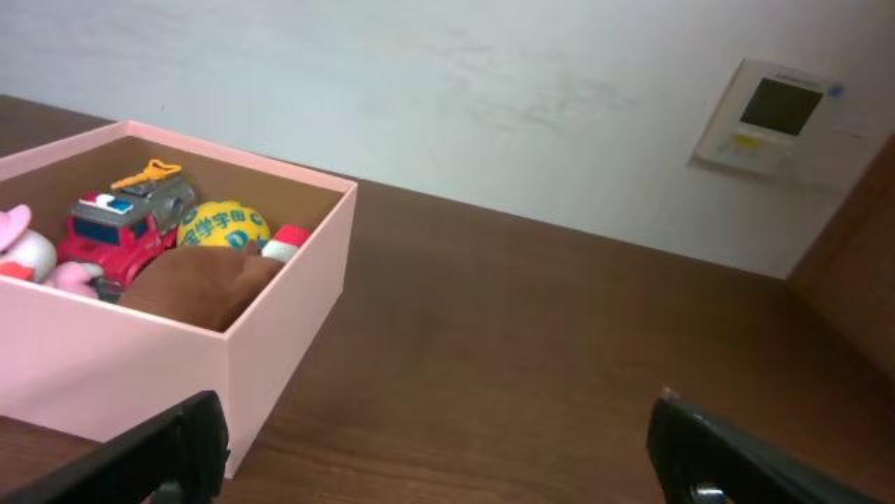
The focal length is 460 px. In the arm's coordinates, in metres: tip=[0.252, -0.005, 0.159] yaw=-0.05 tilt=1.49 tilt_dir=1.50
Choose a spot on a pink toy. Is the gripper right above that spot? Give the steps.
Pink toy: pixel (25, 249)
Spot straight below the gripper: below the picture
Gap right in the picture: about -0.204 m
Gap up in the picture: about 0.137 m
Picture right, in the arm's axes = (cos(yaw), sin(yaw)) = (cos(-0.05), sin(-0.05)) = (0.999, -0.050)
Picture up, in the arm's axes = (-sin(yaw), cos(yaw)) = (0.050, 0.999)
Move = gap right * picture right + gap up * picture up = -0.204 * (0.999, -0.050) + 0.137 * (0.050, 0.999) = (-0.197, 0.147) m
Target = tip + move = (0.252, -0.005) + (-0.197, 0.147) = (0.055, 0.142) m
Length of the move = sqrt((-0.197)^2 + 0.147^2) = 0.246 m
Lined up (within 0.02 m)? 0.246 >= 0.02, so no
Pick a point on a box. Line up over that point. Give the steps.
Box: pixel (101, 361)
Spot straight below the gripper: below the picture
Gap right in the picture: about -0.135 m
Gap up in the picture: about 0.085 m
Picture right, in the arm's axes = (cos(yaw), sin(yaw)) = (cos(-0.05), sin(-0.05)) = (0.999, -0.050)
Picture up, in the arm's axes = (-sin(yaw), cos(yaw)) = (0.050, 0.999)
Move = gap right * picture right + gap up * picture up = -0.135 * (0.999, -0.050) + 0.085 * (0.050, 0.999) = (-0.131, 0.092) m
Target = tip + move = (0.252, -0.005) + (-0.131, 0.092) = (0.121, 0.087) m
Length of the move = sqrt((-0.131)^2 + 0.092^2) = 0.160 m
Lined up before the move (within 0.02 m)? 0.160 >= 0.02, so no
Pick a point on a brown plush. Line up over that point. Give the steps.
Brown plush: pixel (200, 284)
Spot straight below the gripper: below the picture
Gap right in the picture: about -0.118 m
Gap up in the picture: about 0.144 m
Picture right, in the arm's axes = (cos(yaw), sin(yaw)) = (cos(-0.05), sin(-0.05)) = (0.999, -0.050)
Picture up, in the arm's axes = (-sin(yaw), cos(yaw)) = (0.050, 0.999)
Move = gap right * picture right + gap up * picture up = -0.118 * (0.999, -0.050) + 0.144 * (0.050, 0.999) = (-0.111, 0.150) m
Target = tip + move = (0.252, -0.005) + (-0.111, 0.150) = (0.141, 0.145) m
Length of the move = sqrt((-0.111)^2 + 0.150^2) = 0.187 m
Lined up before the move (within 0.02 m)? 0.187 >= 0.02, so no
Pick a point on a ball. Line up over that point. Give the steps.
Ball: pixel (221, 224)
Spot straight below the gripper: below the picture
Gap right in the picture: about -0.141 m
Gap up in the picture: about 0.225 m
Picture right, in the arm's axes = (cos(yaw), sin(yaw)) = (cos(-0.05), sin(-0.05)) = (0.999, -0.050)
Picture up, in the arm's axes = (-sin(yaw), cos(yaw)) = (0.050, 0.999)
Move = gap right * picture right + gap up * picture up = -0.141 * (0.999, -0.050) + 0.225 * (0.050, 0.999) = (-0.130, 0.232) m
Target = tip + move = (0.252, -0.005) + (-0.130, 0.232) = (0.122, 0.227) m
Length of the move = sqrt((-0.130)^2 + 0.232^2) = 0.266 m
Lined up before the move (within 0.02 m)? 0.266 >= 0.02, so no
